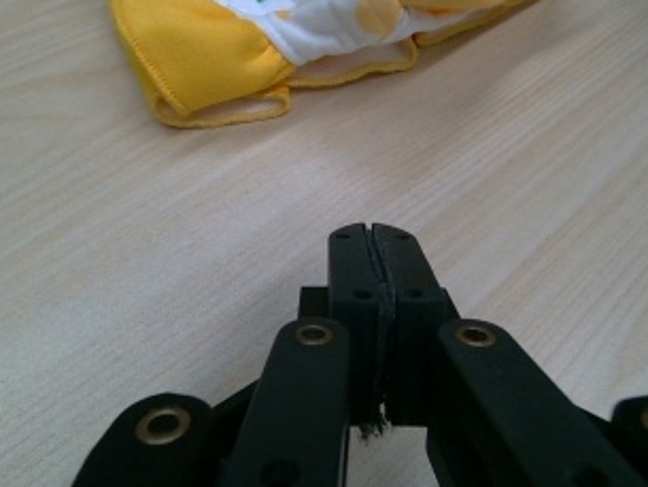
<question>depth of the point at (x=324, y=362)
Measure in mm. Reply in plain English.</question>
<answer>The point at (x=324, y=362) appears at a camera distance of 65 mm.</answer>
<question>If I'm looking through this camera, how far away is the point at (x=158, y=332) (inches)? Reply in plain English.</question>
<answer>Seen from the camera, the point at (x=158, y=332) lies at a depth of 4.7 in.</answer>
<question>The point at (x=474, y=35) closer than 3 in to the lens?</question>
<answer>no</answer>
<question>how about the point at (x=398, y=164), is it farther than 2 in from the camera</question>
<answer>yes</answer>
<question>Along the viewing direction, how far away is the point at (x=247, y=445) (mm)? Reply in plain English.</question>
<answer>The point at (x=247, y=445) appears at a camera distance of 52 mm.</answer>
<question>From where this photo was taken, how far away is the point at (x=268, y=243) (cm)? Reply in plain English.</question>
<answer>Relative to the camera, the point at (x=268, y=243) sits at a depth of 13.6 cm.</answer>
